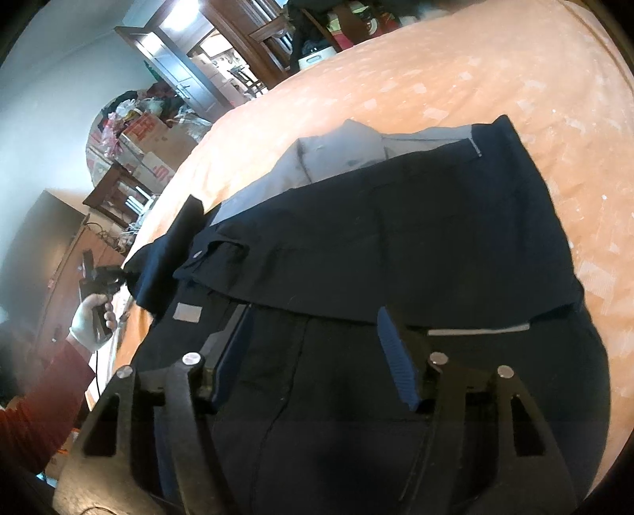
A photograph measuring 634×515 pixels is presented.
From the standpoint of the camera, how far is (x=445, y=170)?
0.201 m

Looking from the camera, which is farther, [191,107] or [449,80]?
[191,107]

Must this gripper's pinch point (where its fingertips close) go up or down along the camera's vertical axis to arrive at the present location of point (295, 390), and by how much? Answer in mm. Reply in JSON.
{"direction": "down", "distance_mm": 62}

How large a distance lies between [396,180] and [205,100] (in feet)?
9.798

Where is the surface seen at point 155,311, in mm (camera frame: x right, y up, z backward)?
(-282, -95, -366)

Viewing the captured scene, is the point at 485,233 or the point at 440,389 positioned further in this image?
the point at 485,233

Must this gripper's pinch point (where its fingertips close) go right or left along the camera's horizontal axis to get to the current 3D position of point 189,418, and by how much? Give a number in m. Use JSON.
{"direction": "left", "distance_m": 0.034}

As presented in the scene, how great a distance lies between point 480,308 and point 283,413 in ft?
0.518

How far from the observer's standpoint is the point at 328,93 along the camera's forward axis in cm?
53.3

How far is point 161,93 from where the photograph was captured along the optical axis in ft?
5.929

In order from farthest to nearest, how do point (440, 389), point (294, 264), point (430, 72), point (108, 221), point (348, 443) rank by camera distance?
point (108, 221) > point (430, 72) > point (294, 264) > point (348, 443) > point (440, 389)

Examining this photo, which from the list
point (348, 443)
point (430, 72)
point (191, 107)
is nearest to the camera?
point (348, 443)

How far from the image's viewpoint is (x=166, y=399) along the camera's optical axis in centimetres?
5.4

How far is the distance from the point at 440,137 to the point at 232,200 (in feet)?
1.118

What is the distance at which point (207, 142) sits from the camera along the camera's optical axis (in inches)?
38.77

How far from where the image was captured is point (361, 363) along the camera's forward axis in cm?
15.7

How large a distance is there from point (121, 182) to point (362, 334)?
210.5 centimetres

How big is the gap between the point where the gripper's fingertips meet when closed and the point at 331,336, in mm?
58

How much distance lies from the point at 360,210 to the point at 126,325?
1.930 ft

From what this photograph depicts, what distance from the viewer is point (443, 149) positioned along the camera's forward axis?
0.709 feet

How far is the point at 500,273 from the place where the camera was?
0.135 metres

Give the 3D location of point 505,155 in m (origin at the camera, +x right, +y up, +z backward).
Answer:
(0.186, 0.101, -0.171)

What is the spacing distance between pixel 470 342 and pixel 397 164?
7.45 inches

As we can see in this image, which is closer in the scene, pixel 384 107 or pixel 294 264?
pixel 294 264

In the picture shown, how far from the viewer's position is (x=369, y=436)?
122mm

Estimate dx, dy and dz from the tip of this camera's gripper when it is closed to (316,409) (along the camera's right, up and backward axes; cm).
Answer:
(0.0, -6.9, -1.9)

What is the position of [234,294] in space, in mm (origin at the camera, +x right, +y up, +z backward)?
(-85, -39, -249)
